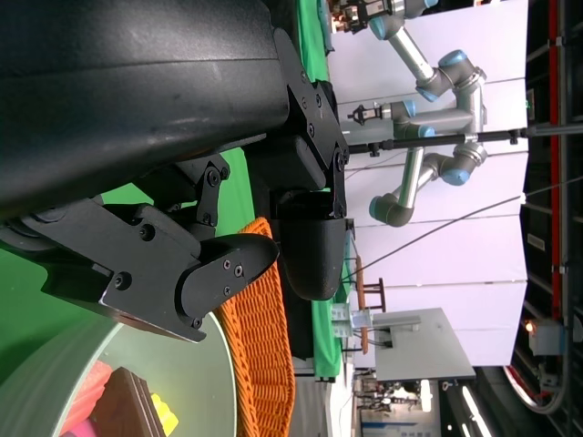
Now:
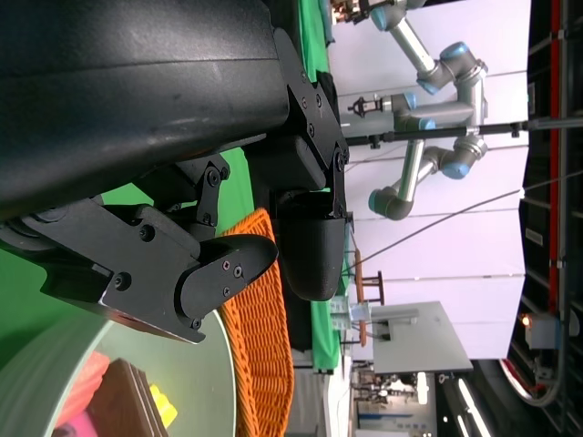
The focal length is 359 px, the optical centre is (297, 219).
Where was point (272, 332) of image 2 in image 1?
[273, 340]
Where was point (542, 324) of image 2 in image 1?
[546, 330]
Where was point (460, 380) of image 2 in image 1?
[464, 387]
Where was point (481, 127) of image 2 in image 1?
[479, 135]
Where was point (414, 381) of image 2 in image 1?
[417, 388]
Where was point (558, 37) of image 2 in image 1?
[556, 44]
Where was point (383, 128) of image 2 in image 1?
[382, 136]
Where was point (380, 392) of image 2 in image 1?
[383, 400]
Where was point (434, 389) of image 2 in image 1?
[438, 396]
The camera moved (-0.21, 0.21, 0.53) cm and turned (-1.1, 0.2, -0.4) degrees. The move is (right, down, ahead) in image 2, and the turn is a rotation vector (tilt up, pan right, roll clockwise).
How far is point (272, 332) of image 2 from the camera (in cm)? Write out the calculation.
Same point in image 1: (273, 340)
Lens distortion: small
With the camera's turn undone = (273, 340) rotated by (1.1, -0.2, 0.4) degrees = (271, 332)
Disparity in x = 271 − 272 = -1 px, too small to triangulate
Depth by eye ≈ 53.8 cm
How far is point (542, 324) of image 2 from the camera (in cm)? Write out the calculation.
Same point in image 1: (546, 330)
Lens distortion: small
With the camera's turn undone = (546, 330) rotated by (1.1, -0.2, 0.4) degrees = (542, 324)
Disparity in x = 542 − 542 = 0 px, too small to triangulate
Depth by eye ≈ 444.7 cm
